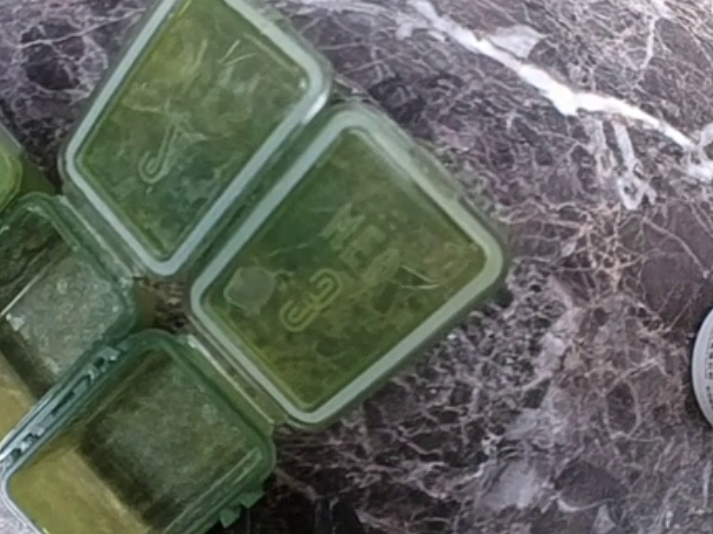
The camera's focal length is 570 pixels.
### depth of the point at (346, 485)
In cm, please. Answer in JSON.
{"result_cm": 10.1}

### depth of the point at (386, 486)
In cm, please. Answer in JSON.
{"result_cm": 10.2}

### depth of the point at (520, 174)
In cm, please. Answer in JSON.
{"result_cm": 11.5}

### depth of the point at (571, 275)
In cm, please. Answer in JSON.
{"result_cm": 11.4}

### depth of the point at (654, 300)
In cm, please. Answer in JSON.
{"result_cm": 11.6}

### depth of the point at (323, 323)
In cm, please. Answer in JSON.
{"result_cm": 7.3}

